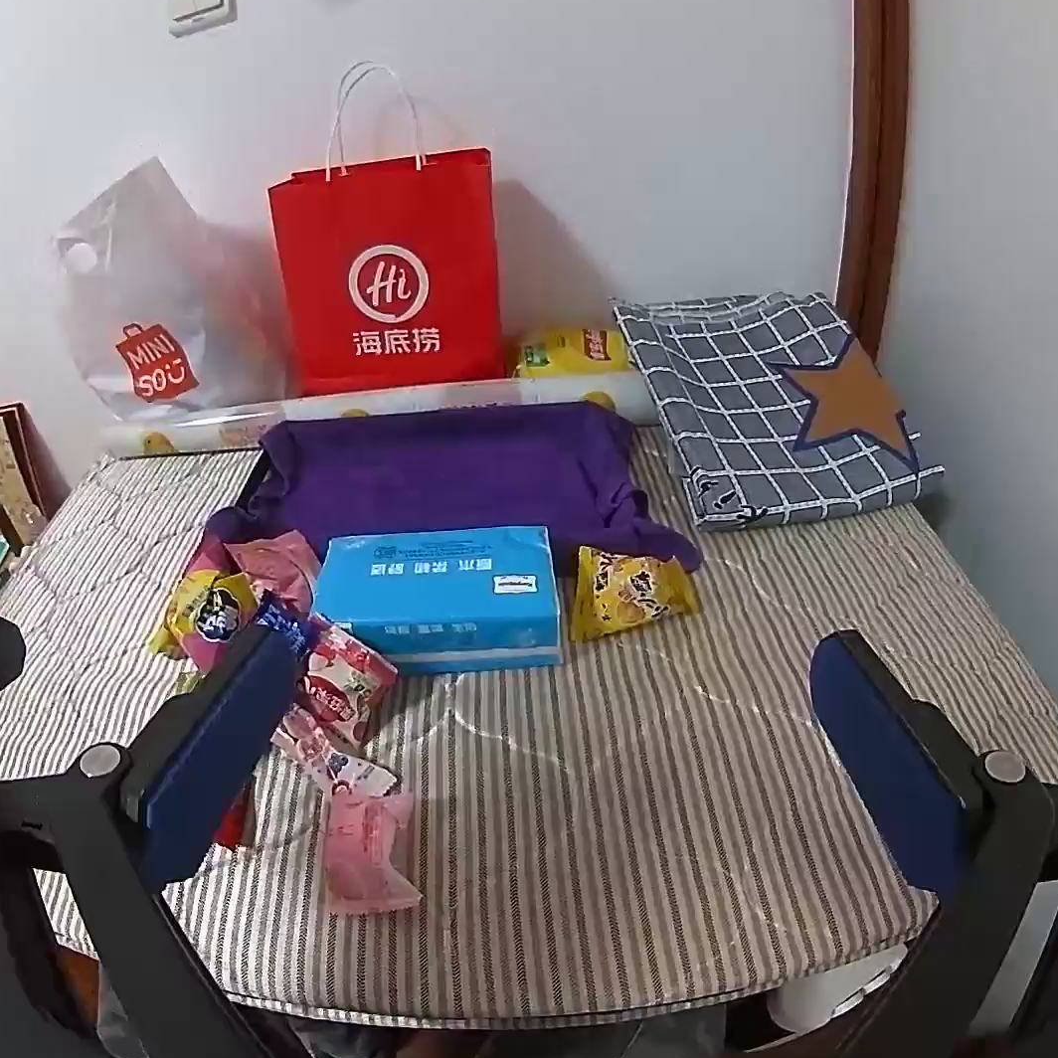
- the pink packet at (360, 827) distance from viewpoint: 25.7 centimeters.
- the red bag at (388, 249) distance from viewpoint: 57.3 centimeters.
- the blue box at (438, 599) real width: 9.4 centimeters.
